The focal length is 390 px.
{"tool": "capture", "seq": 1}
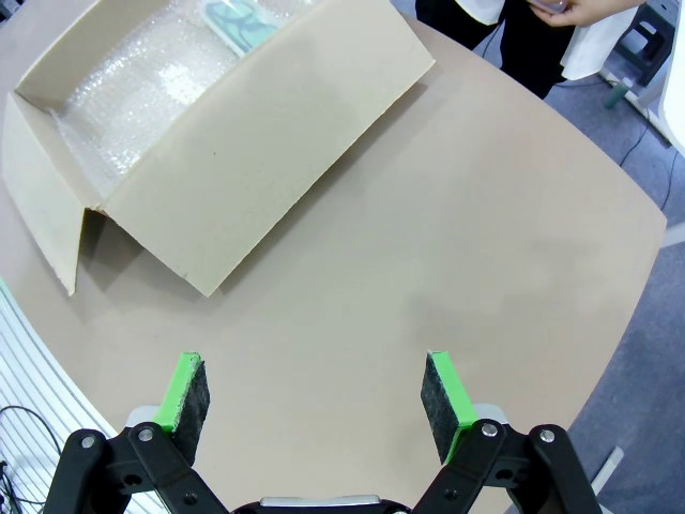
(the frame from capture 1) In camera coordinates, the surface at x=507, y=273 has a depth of 14.2 inches.
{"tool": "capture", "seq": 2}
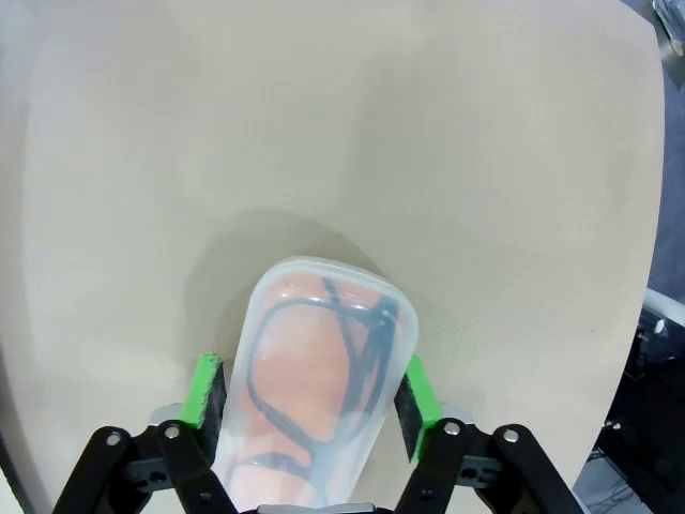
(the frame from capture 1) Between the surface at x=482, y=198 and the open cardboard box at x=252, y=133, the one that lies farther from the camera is the surface at x=482, y=198.
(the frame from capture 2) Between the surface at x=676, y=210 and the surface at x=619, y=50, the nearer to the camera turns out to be the surface at x=619, y=50.
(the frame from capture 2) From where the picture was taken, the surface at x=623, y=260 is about 6.5 inches away.
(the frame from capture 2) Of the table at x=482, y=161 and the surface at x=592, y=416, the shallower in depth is the table at x=482, y=161.
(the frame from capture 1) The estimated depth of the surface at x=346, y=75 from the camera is 13.2 inches.
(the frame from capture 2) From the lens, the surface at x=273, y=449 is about 5.3 inches away.
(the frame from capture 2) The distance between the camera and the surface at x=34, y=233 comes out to 5.2 inches.
